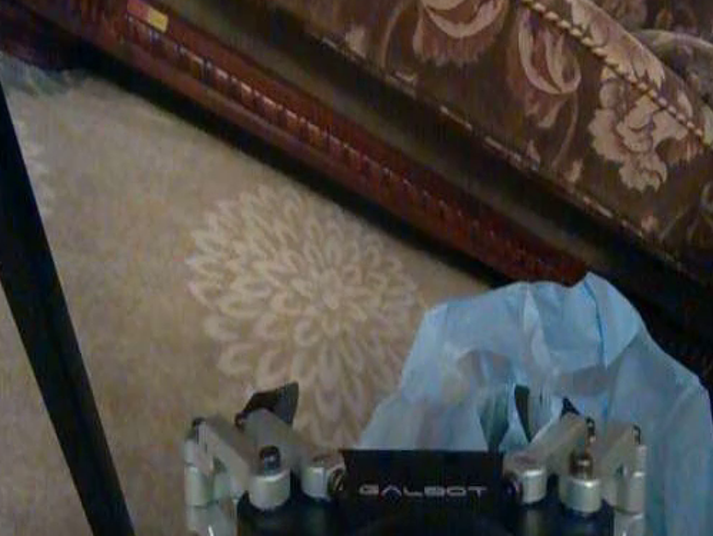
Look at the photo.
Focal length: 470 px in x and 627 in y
### Looking at this photo, is the spot at pixel x=383, y=15 or the spot at pixel x=383, y=345 farther from where the picture was taken?
the spot at pixel x=383, y=345

### Looking at this photo, is the spot at pixel x=282, y=82 or the spot at pixel x=490, y=22 farther from where the picture was taken?
the spot at pixel x=282, y=82

### I'd like the distance from the camera to the spot at pixel x=80, y=13.
about 69.1 centimetres

### distance camera the spot at pixel x=465, y=26
about 65.1 centimetres

### I want to know how far the spot at pixel x=150, y=215 is from the camera.
about 68.3 centimetres

### I need the actual distance from the spot at pixel x=150, y=215 to the spot at pixel x=383, y=15, not the on-screen one.
about 39.4 centimetres

### Now find how far the spot at pixel x=383, y=345 is from the spot at pixel x=80, y=13.
about 58.6 centimetres

### Let me check the distance from the spot at pixel x=465, y=26 to the spot at pixel x=490, y=22.
about 3.9 centimetres

